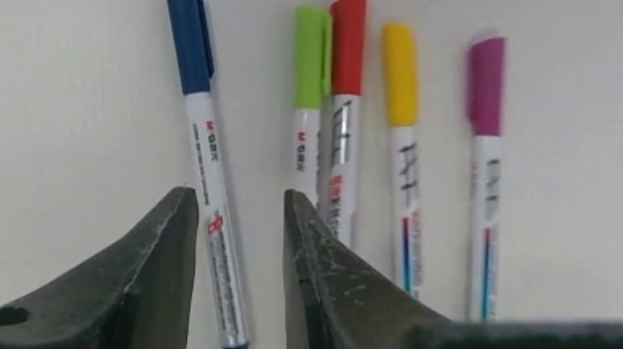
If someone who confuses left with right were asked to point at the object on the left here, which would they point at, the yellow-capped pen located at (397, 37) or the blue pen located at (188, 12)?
The yellow-capped pen
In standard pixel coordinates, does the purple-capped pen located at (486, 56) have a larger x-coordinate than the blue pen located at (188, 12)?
Yes
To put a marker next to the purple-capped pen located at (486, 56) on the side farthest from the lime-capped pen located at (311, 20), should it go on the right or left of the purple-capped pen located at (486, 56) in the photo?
Right
